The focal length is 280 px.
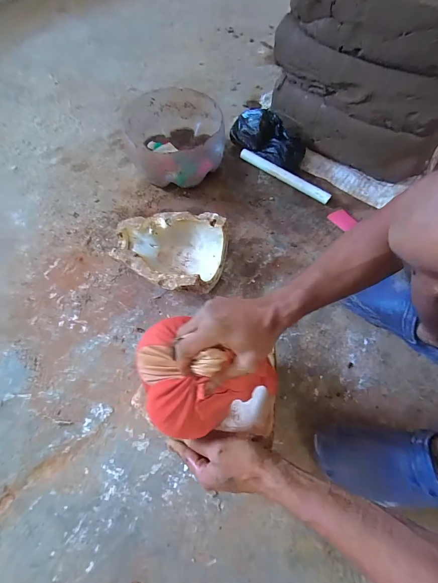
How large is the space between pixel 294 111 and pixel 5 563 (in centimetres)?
106.3

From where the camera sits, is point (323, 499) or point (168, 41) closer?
point (323, 499)

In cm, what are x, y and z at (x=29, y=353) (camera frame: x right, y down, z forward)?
(-37.5, 12.3, 55.7)

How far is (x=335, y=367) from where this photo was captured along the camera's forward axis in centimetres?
54.4

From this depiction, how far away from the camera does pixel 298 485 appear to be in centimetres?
32.6

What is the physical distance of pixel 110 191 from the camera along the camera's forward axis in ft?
2.413

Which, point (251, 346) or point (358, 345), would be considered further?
point (358, 345)

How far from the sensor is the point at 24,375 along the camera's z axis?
1.774 feet

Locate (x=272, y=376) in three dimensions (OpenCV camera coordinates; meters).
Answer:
(0.081, 0.128, 0.427)

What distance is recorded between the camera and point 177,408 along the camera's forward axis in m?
0.348

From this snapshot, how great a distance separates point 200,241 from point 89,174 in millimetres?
405

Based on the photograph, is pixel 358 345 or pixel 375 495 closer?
pixel 375 495

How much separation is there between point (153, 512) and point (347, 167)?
2.827 feet

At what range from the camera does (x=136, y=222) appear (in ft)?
2.035

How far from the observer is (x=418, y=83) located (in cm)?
52.9

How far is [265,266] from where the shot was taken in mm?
637

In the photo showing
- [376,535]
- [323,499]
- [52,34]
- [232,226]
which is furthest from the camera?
[52,34]

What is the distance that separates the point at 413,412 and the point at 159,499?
0.470m

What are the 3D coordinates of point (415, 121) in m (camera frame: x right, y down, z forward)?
(0.401, -0.348, 0.575)

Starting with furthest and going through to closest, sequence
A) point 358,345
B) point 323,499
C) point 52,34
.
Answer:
point 52,34, point 358,345, point 323,499

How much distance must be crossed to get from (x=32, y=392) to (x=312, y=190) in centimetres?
75.1

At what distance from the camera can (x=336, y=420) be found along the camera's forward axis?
50.6 centimetres

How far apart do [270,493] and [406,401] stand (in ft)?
1.123
